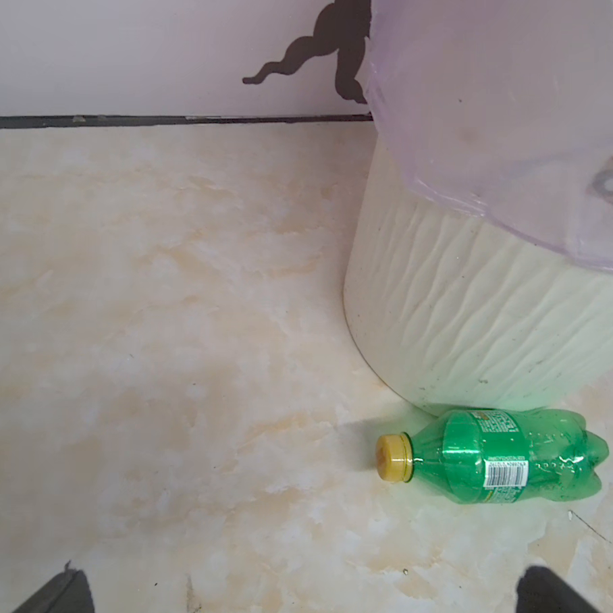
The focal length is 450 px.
Query: If the yellow cap @ <393, 445> and the green bottle @ <496, 456> swapped places, on which side of the green bottle @ <496, 456> would the yellow cap @ <393, 445> then be in the image, left or right?
(A) right
(B) left
Result: (A) right
Query: To carry something from the green bottle @ <496, 456> over to the yellow cap @ <393, 445>, which direction in the camera image does the arm travel, right or left?
(A) right
(B) left
Result: (B) left
